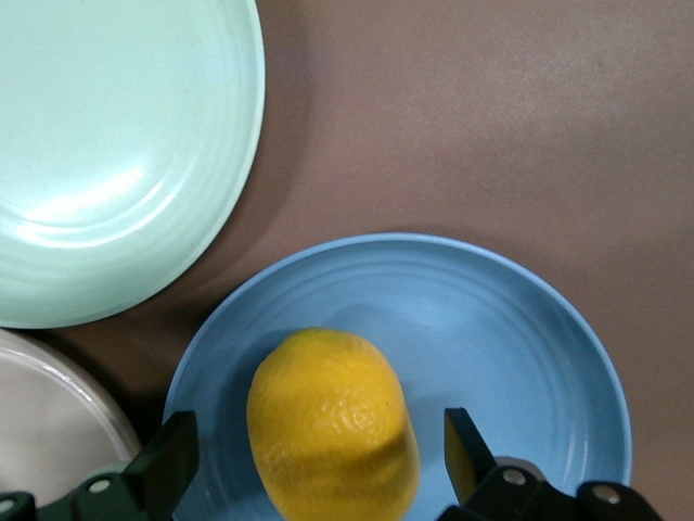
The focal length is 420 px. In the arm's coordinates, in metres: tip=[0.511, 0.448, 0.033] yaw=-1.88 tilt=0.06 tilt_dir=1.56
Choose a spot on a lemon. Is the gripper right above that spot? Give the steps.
Lemon: at (331, 426)
Going straight down, the gripper lands at: (322, 415)
Gap right in the image ≈ 0.006 m
Gap up in the image ≈ 0.013 m, ignoring height (the point only appears below the landing spot because of the viewpoint)
Image right, in the arm's axes = (cos(yaw), sin(yaw)) = (cos(-1.88), sin(-1.88)) = (-0.304, -0.953)
Image up, in the arm's axes = (-sin(yaw), cos(yaw)) = (0.953, -0.304)
Move = gap right × image right + gap up × image up = 0.006 × (-0.304, -0.953) + 0.013 × (0.953, -0.304) = (0.011, -0.010) m
Target = tip + move = (0.511, 0.448) + (0.011, -0.010) = (0.522, 0.438) m
Distance to move = √(0.011² + (-0.010)²) = 0.015 m
Lined up (within 0.02 m)? 0.015 < 0.02, so yes
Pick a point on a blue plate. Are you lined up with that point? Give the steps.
Blue plate: at (510, 325)
Going straight down, the gripper lands at: (322, 415)
Gap right in the image ≈ 0.078 m
Gap up in the image ≈ 0.030 m
Image right, in the arm's axes = (cos(yaw), sin(yaw)) = (cos(-1.88), sin(-1.88)) = (-0.304, -0.953)
Image up, in the arm's axes = (-sin(yaw), cos(yaw)) = (0.953, -0.304)
Move = gap right × image right + gap up × image up = 0.078 × (-0.304, -0.953) + 0.030 × (0.953, -0.304) = (0.005, -0.083) m
Target = tip + move = (0.511, 0.448) + (0.005, -0.083) = (0.516, 0.365) m
Distance to move = √(0.005² + (-0.083)²) = 0.083 m
Lined up (within 0.02 m)? 0.083 ≥ 0.02, so no
